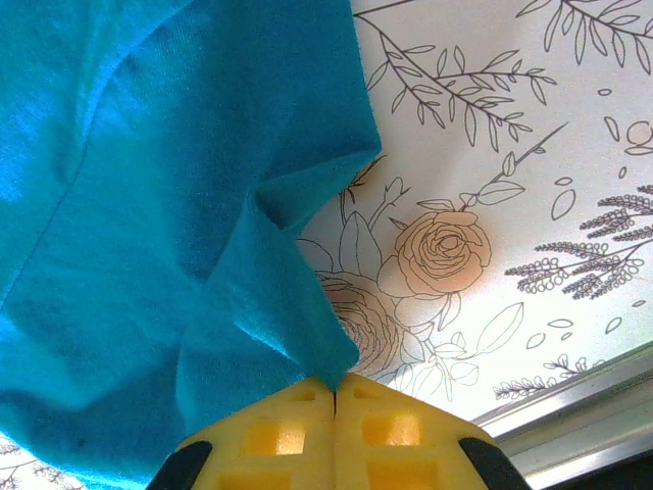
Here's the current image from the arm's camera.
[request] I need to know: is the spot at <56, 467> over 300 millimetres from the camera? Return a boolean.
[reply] false
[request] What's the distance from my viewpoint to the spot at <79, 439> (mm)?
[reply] 151
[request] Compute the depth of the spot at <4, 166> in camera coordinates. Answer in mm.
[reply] 120
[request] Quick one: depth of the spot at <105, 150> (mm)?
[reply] 115
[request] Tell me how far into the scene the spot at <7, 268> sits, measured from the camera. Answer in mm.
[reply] 133
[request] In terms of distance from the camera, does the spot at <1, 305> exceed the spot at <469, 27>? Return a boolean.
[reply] true
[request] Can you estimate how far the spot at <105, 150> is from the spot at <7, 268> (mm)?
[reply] 59
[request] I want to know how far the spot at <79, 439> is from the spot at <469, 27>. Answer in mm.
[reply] 191
